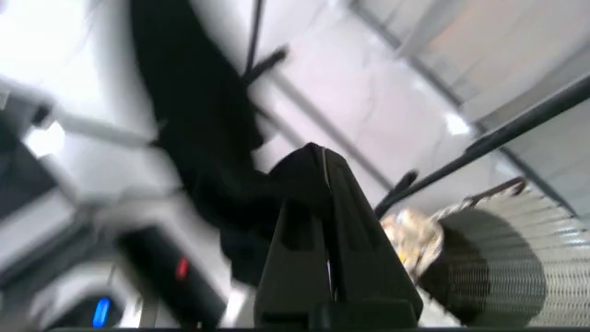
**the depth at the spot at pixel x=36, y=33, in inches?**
41

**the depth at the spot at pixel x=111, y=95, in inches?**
40

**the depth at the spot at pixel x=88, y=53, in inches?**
42

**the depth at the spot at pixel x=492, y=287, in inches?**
35

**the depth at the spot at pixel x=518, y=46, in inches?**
42

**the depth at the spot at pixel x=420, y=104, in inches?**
52

